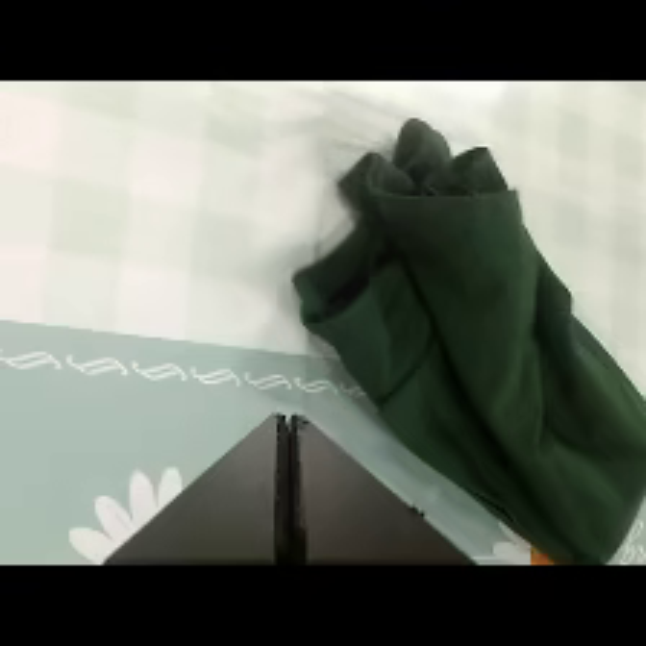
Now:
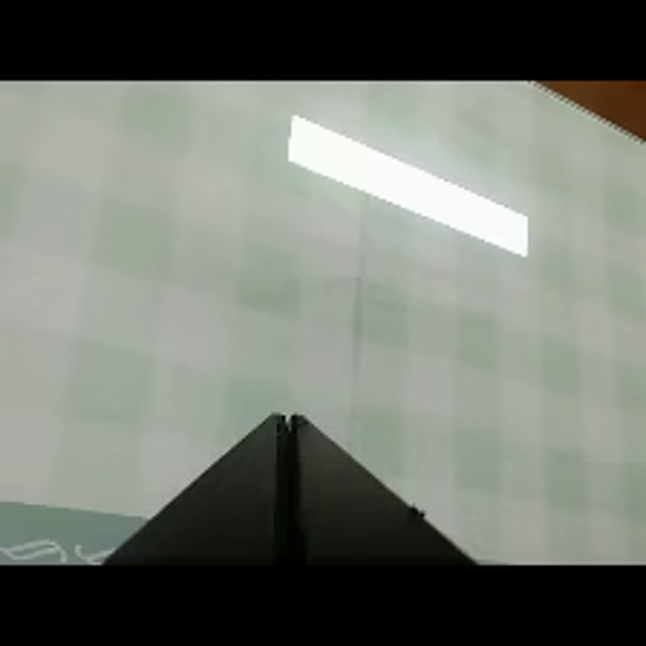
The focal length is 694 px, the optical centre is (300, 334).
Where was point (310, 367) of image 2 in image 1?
[269, 203]
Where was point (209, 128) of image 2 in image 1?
out of view
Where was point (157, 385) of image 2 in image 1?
[130, 220]
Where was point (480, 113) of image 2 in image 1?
out of view
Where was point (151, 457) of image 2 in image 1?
[129, 284]
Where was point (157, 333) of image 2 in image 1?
[127, 172]
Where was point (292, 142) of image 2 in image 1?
out of view
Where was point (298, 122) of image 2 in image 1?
out of view
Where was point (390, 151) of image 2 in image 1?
out of view
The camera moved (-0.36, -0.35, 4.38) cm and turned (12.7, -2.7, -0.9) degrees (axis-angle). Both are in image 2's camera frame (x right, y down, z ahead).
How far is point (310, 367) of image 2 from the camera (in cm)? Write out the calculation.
Match in image 1: (269, 203)
Lens distortion: small
Without the rotation = (269, 203) rotated by (-12.7, 2.7, 0.9) degrees = (303, 358)
Disparity in y = 358 - 367 = -9 px, too small to triangulate
Estimated depth ≈ 39.1 cm
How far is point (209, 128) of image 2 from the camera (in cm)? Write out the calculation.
Match in image 1: out of view, so can't triangulate
Estimated depth ≈ 40.1 cm
